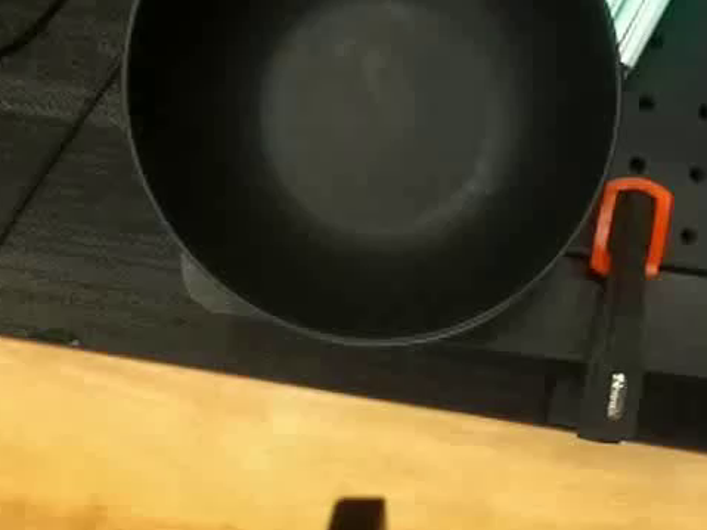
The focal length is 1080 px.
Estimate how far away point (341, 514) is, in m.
0.15
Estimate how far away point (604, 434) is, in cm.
48.0
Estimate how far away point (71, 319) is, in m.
1.44
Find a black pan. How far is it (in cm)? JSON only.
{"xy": [375, 102], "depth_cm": 49.2}
